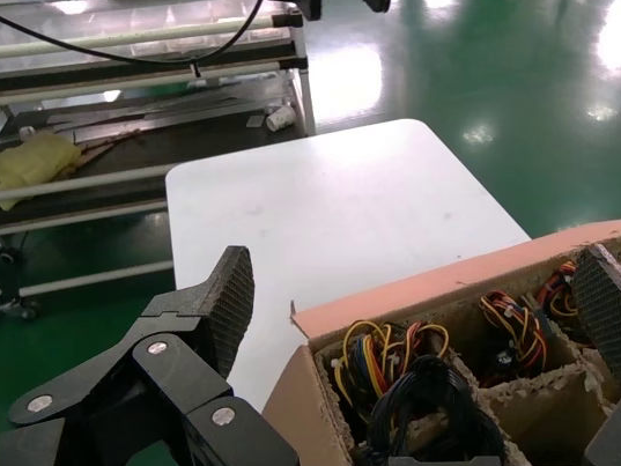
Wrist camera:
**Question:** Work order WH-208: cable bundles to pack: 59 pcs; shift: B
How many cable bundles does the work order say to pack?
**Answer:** 59 pcs

**Question:** hey which is further back, the white table at x=326, y=204 or point x=288, y=88
Format: JSON
**Answer:** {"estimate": "point x=288, y=88"}

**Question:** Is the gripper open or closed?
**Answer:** It is open.

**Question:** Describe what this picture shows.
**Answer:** A black gripper is held over an open cardboard box with divided compartments holding bundled cables, beside a white tabletop and a metal rack on a shiny green floor.

**Question:** Point x=274, y=216 nearer to the lens than point x=372, y=75? Format: JSON
**Answer:** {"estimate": true}

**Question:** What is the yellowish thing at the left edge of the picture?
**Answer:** It looks like a crumpled yellow bag or piece of plastic on the rack's shelf.

**Question:** What's the length of the vector from the white table at x=326, y=204 to point x=288, y=88 in metres? A rough figure will do. Format: JSON
**Answer:** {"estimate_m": 1.3}

